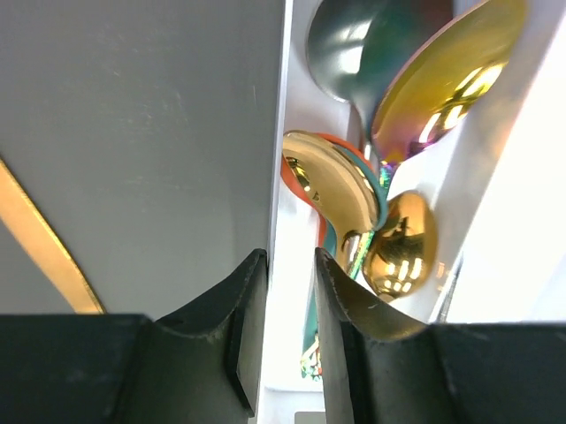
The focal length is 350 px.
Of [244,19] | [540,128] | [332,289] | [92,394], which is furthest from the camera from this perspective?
[540,128]

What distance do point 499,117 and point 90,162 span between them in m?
0.17

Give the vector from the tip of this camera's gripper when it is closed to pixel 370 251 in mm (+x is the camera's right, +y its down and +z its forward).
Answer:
(41, 0, 24)

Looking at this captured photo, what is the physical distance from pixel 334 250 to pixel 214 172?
0.213 feet

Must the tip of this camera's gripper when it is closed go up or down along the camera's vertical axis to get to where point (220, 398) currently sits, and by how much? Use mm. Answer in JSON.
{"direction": "down", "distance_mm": 17}

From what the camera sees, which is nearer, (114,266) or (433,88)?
(433,88)

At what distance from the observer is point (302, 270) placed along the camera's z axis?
0.611 ft

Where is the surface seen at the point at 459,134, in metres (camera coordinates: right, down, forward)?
(0.075, -0.034, 0.149)

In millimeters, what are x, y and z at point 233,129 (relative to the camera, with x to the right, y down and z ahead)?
(-23, -35, 146)

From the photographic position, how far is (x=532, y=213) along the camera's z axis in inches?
6.73

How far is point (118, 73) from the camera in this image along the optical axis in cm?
13.3

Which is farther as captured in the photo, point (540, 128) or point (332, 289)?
point (540, 128)

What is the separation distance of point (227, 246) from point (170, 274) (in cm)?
3.8

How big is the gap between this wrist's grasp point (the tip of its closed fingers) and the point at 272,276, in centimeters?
4.0

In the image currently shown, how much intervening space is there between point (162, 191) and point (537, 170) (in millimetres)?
175

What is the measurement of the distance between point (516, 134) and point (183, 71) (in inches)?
5.58

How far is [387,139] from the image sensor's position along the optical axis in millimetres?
135

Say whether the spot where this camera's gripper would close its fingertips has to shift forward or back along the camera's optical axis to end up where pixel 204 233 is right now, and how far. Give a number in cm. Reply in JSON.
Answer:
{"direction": "forward", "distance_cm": 2.5}

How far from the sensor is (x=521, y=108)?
0.14 meters

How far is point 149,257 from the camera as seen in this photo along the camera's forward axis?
0.595 feet

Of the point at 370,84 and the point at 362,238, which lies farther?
the point at 362,238

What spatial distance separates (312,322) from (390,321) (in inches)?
5.28

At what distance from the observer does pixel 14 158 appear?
15.0 centimetres

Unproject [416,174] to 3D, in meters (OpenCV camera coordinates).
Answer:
(0.059, -0.018, 0.158)

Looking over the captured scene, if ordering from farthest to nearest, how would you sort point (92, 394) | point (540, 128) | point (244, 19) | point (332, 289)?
point (540, 128)
point (244, 19)
point (332, 289)
point (92, 394)

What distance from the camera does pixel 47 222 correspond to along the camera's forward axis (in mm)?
168

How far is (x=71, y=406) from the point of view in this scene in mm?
29
